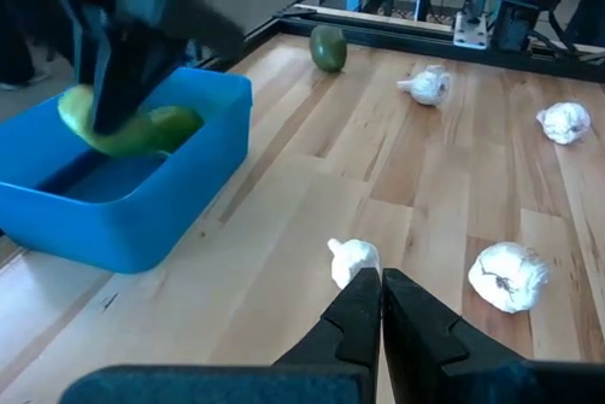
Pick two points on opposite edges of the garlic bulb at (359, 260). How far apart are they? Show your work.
Actual span: about 3.0 cm
Endpoints: (331, 264), (379, 258)
Span in pixels = sqrt((379 - 331)^2 + (264 - 258)^2) = 48 px
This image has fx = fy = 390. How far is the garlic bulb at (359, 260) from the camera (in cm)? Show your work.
Distance = focal length * actual span / span in pixels = 390 * 3.0 / 48 = 24.4 cm
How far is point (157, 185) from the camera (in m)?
0.231
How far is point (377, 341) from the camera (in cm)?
6.6
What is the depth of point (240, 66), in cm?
52.2
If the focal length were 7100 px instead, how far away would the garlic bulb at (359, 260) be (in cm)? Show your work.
Distance = focal length * actual span / span in pixels = 7100 * 3.0 / 48 = 443.8 cm
